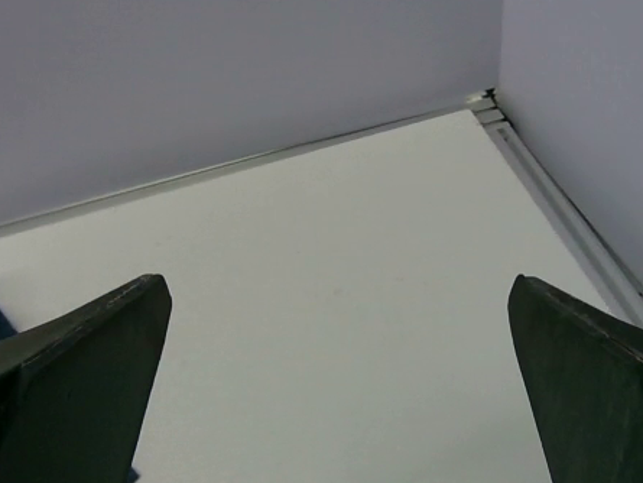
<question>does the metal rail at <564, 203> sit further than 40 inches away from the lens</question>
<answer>No</answer>
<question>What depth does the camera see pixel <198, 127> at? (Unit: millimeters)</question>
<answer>The camera is 727 millimeters from pixel <198, 127>.</answer>
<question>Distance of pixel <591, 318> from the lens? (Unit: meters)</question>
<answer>It's roughly 0.106 meters from the lens.</answer>
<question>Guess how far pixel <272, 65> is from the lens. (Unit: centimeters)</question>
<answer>It's 68.1 centimeters away.</answer>
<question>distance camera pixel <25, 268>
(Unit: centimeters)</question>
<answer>Pixel <25, 268> sits about 70.3 centimeters away.</answer>
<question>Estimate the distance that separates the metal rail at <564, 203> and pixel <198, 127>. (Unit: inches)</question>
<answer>Approximately 17.8 inches.</answer>
